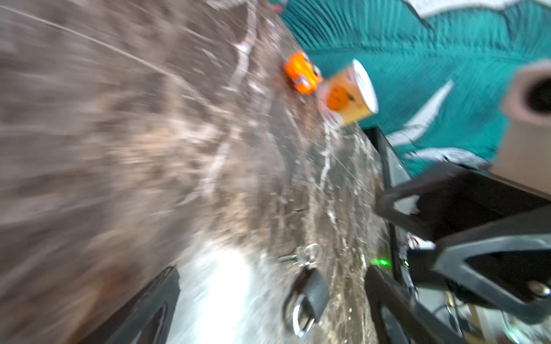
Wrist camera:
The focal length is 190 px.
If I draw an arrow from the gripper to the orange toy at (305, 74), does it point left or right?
Right.
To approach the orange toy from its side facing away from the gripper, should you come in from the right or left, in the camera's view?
Right.
